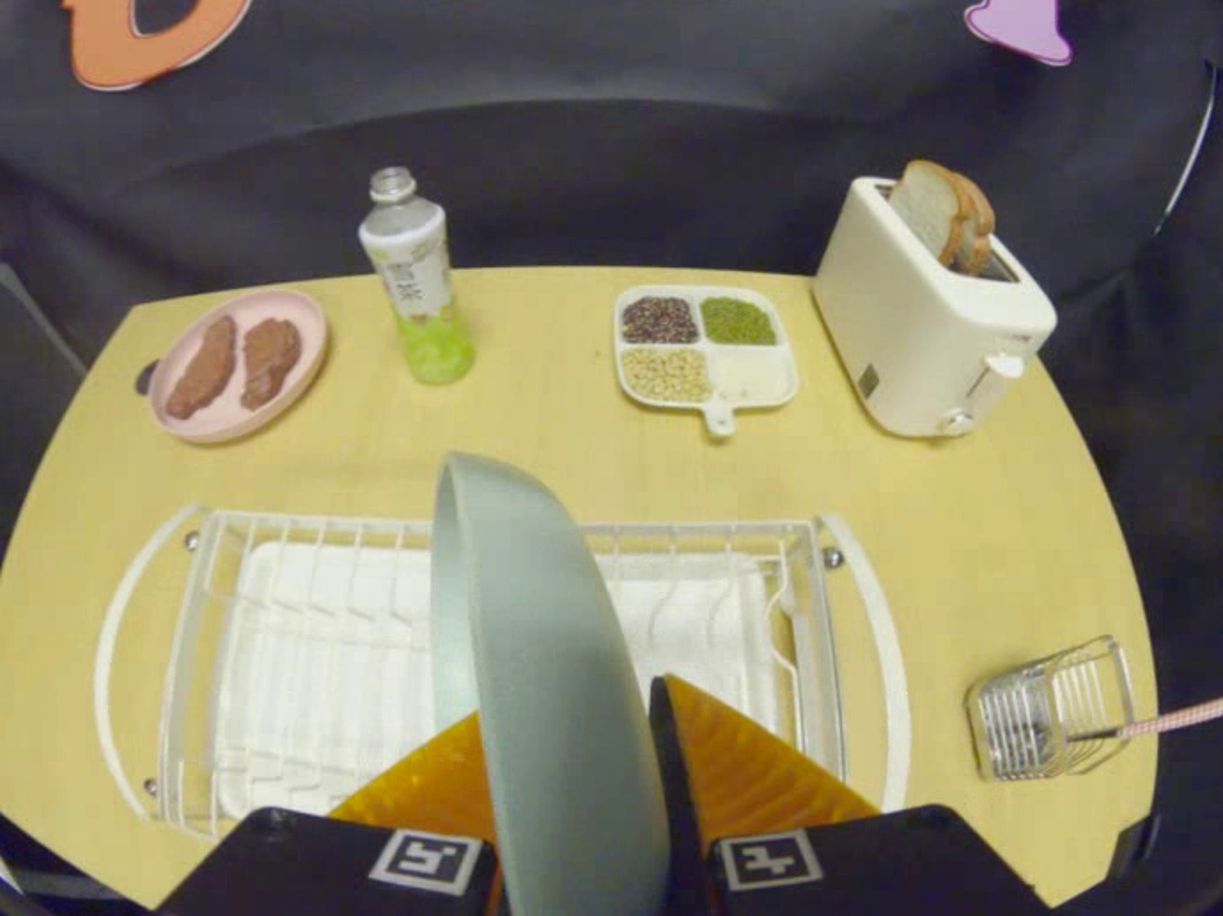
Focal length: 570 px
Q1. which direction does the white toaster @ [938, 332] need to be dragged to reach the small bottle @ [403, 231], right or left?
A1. left

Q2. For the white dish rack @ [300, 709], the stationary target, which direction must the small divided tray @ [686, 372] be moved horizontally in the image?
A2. left

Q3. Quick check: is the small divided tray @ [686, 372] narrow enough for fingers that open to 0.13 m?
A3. no

